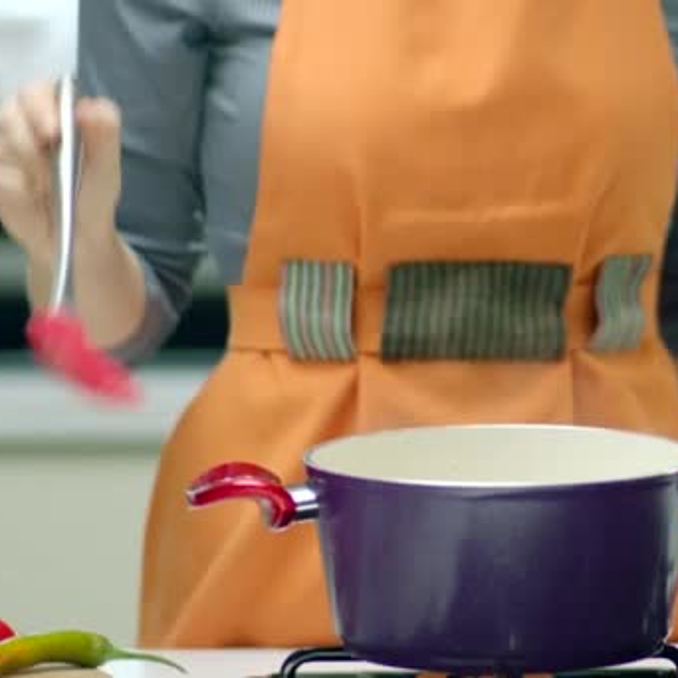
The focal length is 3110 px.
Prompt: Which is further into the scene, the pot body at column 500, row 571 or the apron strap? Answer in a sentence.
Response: Of the pot body at column 500, row 571 and the apron strap, the one with the larger depth is the apron strap.

